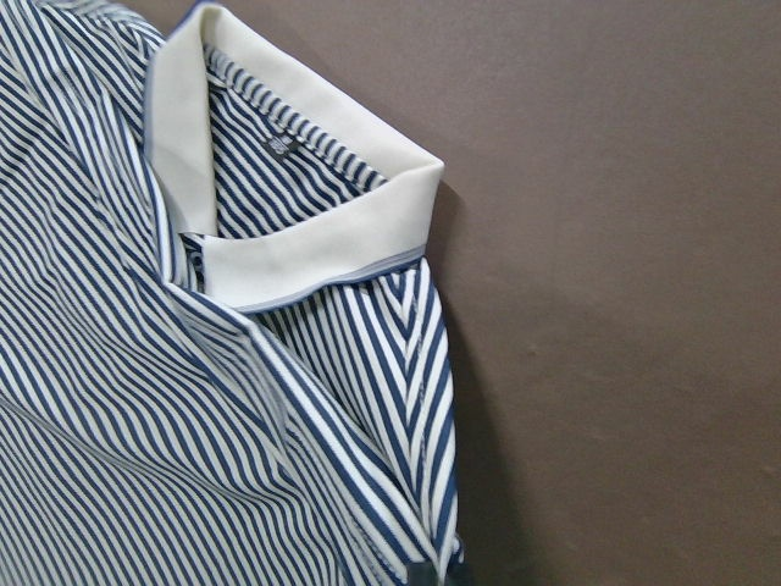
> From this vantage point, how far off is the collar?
about 21.4 cm
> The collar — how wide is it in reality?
about 9.6 cm
